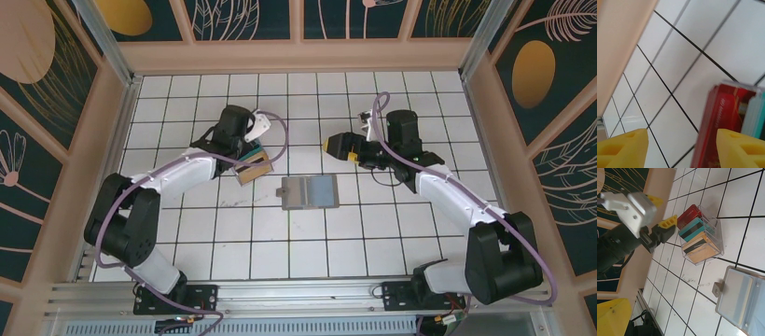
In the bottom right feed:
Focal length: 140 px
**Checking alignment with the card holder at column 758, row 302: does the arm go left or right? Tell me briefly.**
Looks like right.

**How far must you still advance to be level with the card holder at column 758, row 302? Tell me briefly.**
Something like 9.9 cm.

